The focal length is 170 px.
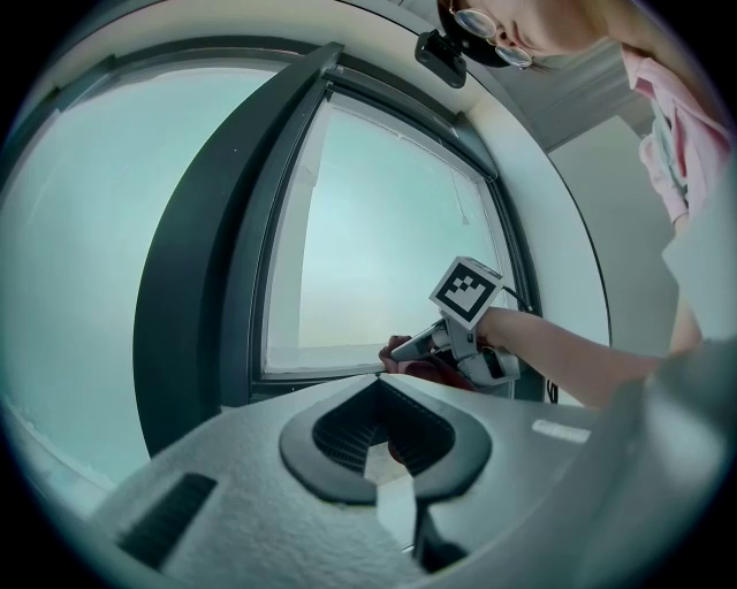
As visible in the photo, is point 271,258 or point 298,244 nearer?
point 271,258

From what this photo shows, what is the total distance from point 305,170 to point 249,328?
1.088 feet

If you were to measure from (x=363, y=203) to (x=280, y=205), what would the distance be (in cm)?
19.2

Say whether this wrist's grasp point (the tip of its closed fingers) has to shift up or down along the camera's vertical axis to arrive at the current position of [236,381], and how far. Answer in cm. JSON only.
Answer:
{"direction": "down", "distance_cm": 3.8}

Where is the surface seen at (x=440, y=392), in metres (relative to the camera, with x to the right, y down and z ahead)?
(0.035, 0.053, 0.080)

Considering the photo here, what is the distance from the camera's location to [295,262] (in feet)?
0.895

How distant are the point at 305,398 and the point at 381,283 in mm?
278

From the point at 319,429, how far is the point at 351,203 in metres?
0.381

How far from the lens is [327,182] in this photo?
33.1cm

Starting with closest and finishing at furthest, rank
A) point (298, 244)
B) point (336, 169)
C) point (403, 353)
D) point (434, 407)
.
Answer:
point (434, 407)
point (403, 353)
point (298, 244)
point (336, 169)

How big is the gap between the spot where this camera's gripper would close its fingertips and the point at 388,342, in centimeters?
18.3

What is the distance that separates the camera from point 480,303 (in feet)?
0.562

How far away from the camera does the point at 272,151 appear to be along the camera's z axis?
200mm

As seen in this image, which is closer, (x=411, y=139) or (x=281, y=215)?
(x=281, y=215)

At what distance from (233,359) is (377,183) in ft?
1.472

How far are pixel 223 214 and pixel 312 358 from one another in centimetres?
22.7

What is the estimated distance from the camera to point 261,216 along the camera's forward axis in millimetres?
182

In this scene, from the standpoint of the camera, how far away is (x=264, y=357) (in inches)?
8.07

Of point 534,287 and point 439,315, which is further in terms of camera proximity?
point 534,287

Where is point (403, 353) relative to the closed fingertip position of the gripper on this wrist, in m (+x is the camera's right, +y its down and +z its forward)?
(0.039, 0.041, 0.143)

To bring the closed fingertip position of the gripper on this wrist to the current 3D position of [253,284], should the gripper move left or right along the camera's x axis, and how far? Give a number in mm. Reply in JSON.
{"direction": "left", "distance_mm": 136}

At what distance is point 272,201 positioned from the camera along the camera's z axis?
191mm

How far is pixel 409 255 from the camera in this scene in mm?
388

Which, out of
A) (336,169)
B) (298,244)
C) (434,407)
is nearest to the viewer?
(434,407)

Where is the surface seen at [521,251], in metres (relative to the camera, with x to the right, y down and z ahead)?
(0.604, -0.165, 0.574)

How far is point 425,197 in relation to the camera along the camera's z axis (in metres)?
0.469

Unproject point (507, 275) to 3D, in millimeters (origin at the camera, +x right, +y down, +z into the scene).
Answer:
(535, -65, 591)
